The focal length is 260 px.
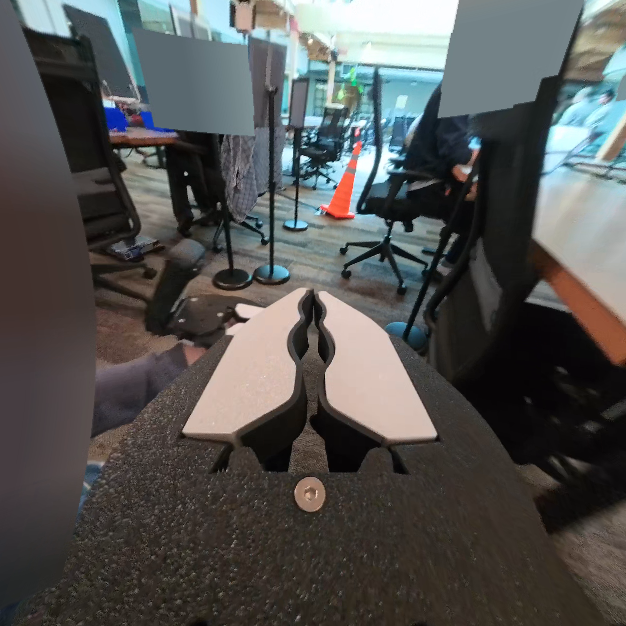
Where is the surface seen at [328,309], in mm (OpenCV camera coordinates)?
(6, -1, 109)

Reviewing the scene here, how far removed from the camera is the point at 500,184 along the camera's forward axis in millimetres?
465

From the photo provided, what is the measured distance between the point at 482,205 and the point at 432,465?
82.8cm

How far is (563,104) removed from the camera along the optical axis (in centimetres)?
451.2

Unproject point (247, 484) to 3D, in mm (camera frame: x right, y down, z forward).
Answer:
(-13, 33, 51)

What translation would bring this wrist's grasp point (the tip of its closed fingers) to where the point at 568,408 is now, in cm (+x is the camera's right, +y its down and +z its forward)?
(31.1, 12.6, 17.8)

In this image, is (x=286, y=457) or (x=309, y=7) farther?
(x=309, y=7)

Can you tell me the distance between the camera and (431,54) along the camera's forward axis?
473.3 cm

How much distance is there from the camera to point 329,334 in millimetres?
96

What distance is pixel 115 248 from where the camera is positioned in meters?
1.778

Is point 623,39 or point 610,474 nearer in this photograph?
point 610,474

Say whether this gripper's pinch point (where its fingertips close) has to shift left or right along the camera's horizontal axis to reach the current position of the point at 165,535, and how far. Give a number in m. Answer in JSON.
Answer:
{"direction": "left", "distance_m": 0.025}

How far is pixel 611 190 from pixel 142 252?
8.369 feet

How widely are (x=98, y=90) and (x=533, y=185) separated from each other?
4.340ft

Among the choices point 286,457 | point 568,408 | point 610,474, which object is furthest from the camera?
point 286,457

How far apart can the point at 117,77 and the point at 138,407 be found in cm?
257.8

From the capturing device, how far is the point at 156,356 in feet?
1.018

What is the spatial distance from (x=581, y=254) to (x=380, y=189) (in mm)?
1433

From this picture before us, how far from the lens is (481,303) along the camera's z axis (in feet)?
1.901

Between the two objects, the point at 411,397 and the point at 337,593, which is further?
the point at 411,397

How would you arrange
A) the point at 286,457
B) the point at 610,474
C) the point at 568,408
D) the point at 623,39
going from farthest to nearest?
the point at 623,39, the point at 286,457, the point at 568,408, the point at 610,474

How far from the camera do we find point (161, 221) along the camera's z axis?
2.393 metres

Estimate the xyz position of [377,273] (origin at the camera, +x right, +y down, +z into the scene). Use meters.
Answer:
(0.484, -0.295, 1.974)

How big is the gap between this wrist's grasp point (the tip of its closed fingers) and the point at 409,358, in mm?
70

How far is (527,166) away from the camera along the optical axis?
1.081 ft

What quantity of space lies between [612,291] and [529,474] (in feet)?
2.939

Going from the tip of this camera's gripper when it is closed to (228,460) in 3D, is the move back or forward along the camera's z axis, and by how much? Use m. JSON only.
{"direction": "back", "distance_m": 0.084}
